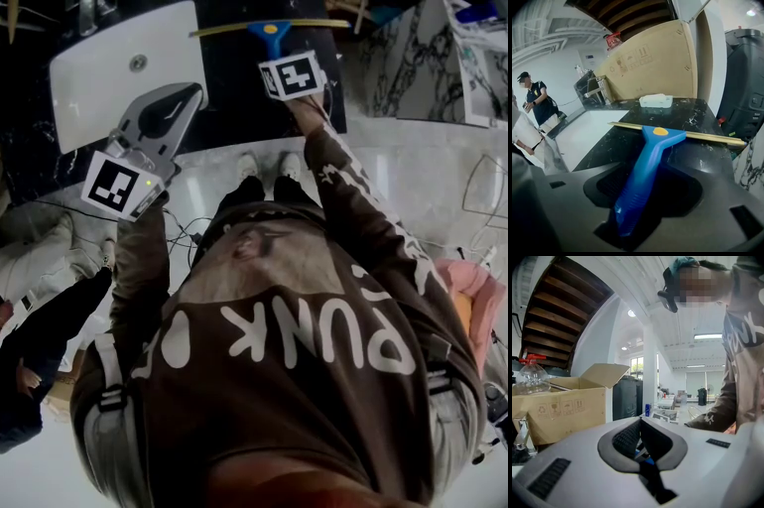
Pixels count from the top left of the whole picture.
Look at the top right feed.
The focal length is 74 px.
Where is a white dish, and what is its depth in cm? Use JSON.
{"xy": [655, 101], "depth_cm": 25.5}
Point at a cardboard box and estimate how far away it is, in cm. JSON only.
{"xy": [651, 64], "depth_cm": 23.6}
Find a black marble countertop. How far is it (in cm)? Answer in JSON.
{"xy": [695, 115], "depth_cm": 18.1}
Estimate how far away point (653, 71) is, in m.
0.256
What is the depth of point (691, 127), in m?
0.153
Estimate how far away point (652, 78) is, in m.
0.282
